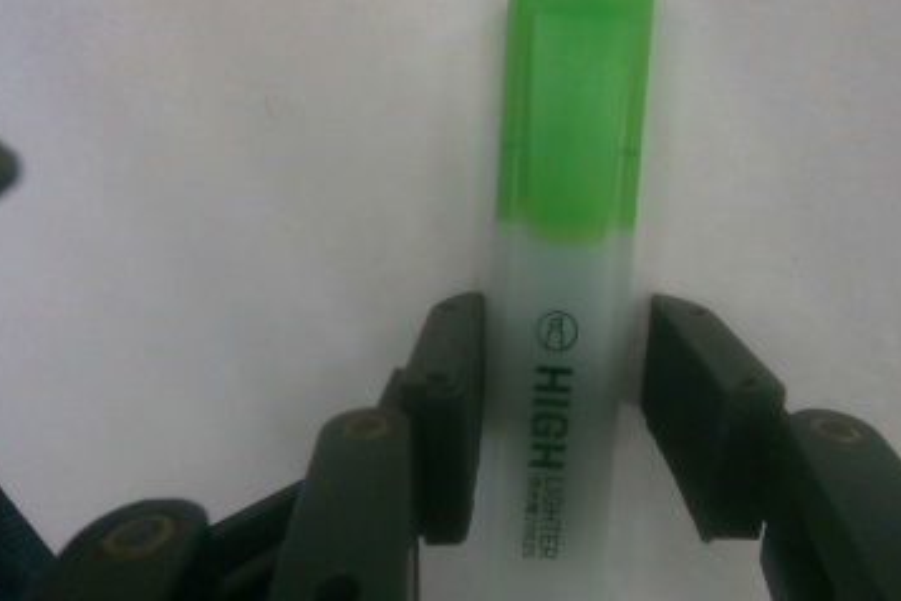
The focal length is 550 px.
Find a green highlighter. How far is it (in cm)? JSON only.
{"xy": [579, 36], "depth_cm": 7.9}
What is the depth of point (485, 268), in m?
0.103
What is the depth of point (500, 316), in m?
0.089
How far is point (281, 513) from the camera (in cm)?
6.5
